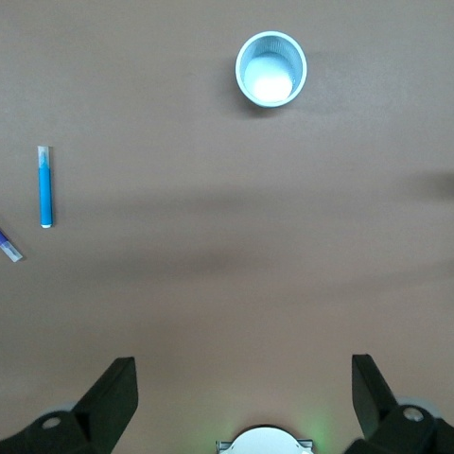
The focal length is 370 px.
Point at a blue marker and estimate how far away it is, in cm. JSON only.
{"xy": [44, 185], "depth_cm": 57.5}
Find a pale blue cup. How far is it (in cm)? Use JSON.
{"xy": [270, 67], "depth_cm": 54.5}
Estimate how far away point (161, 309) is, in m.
0.641
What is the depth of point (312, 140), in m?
0.573
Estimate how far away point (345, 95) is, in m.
0.557
